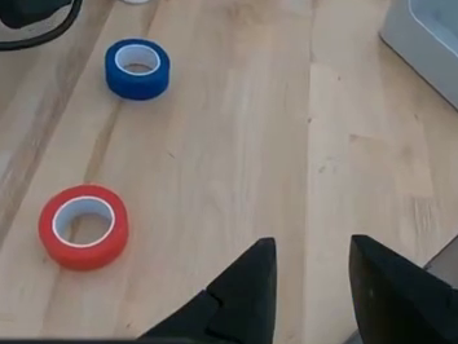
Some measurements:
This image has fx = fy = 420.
Question: What is the current distance between the fingertips and the red roll at column 86, row 198?
(a) 258 mm (b) 142 mm (c) 78 mm
Answer: a

